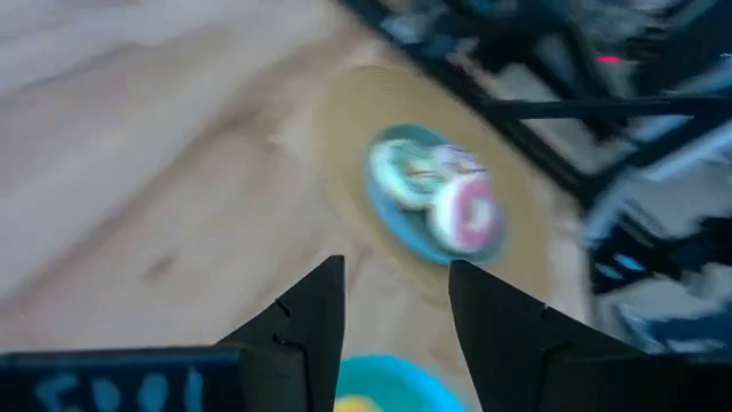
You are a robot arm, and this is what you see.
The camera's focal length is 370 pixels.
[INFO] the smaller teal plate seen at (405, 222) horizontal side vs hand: right
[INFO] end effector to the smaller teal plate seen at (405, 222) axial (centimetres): 29
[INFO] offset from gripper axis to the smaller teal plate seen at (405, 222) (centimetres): 3 right, 10 down
